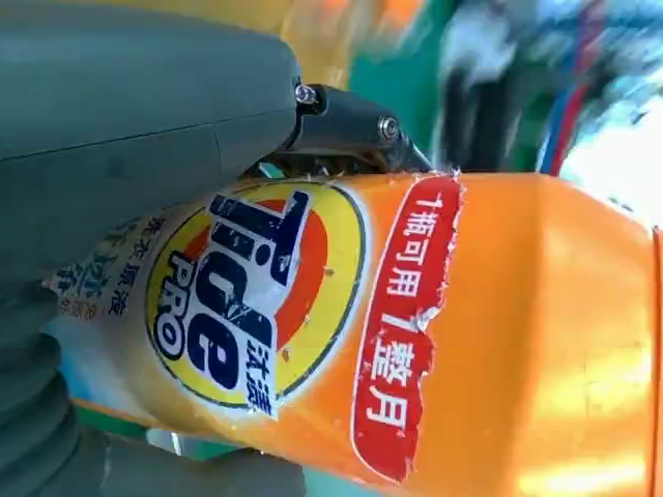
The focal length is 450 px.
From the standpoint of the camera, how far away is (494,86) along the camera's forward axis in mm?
829

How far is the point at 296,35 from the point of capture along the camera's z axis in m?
0.395

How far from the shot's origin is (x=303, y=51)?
0.405 meters

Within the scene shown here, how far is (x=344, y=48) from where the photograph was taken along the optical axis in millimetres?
449

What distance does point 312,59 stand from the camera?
1.372ft
